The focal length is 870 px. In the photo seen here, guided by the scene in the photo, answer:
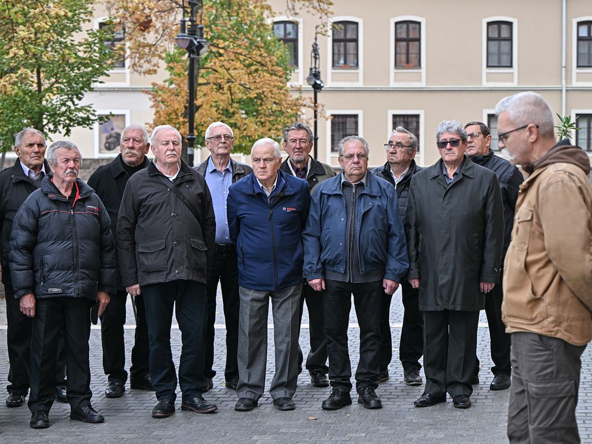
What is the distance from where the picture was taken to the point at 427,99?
40362mm

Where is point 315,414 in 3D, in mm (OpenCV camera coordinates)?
(142, 1412, 6405)

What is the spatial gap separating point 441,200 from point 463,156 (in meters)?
0.39

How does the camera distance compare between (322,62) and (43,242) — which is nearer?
(43,242)

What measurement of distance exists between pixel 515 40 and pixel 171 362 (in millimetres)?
36491

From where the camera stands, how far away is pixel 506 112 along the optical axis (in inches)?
160

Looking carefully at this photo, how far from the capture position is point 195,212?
663cm

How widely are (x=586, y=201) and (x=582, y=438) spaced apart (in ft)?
7.35

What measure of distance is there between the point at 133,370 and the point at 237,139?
19.2 metres

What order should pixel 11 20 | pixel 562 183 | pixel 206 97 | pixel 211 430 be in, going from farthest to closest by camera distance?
1. pixel 206 97
2. pixel 11 20
3. pixel 211 430
4. pixel 562 183

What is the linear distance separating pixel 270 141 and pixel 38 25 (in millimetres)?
6311

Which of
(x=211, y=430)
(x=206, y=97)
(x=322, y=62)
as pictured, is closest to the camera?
(x=211, y=430)

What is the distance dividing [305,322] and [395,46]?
1247 inches

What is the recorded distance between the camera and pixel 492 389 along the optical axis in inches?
276

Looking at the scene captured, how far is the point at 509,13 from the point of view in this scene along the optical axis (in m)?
40.1

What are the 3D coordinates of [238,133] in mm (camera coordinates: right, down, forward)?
(-1675, -2595, 25665)

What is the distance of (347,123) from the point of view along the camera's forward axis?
40.7 meters

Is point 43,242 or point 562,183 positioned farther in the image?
point 43,242

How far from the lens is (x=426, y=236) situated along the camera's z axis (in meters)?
6.68

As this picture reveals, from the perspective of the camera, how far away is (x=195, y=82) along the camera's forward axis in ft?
62.7

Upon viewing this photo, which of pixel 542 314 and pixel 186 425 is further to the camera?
pixel 186 425

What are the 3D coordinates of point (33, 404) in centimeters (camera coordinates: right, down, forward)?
(-188, 131, 629)

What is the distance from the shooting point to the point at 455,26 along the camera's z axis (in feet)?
132
